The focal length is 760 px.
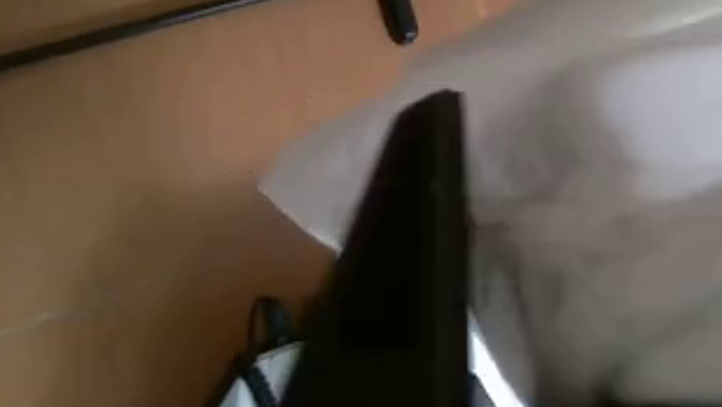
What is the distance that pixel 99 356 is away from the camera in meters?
1.088

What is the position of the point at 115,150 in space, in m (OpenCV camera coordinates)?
(-0.334, -0.074, 1.096)

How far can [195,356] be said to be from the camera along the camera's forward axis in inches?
43.95

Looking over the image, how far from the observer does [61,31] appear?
1070mm

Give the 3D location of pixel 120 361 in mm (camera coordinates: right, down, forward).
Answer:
(-321, 211, 1094)

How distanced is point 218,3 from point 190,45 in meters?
0.072

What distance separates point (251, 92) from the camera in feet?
3.724

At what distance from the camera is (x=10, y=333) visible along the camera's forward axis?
1062 millimetres

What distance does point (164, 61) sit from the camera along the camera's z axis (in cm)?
110.5

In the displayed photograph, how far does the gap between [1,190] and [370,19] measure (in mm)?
561

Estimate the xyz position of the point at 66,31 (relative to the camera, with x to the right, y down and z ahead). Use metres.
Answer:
(-0.395, -0.234, 1.071)

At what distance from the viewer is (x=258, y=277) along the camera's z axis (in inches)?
44.84

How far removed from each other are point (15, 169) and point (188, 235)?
237 millimetres

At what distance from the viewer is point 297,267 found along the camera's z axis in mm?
1153

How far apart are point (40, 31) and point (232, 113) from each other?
10.64 inches

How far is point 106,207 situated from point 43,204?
77mm

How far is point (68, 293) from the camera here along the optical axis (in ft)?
3.546
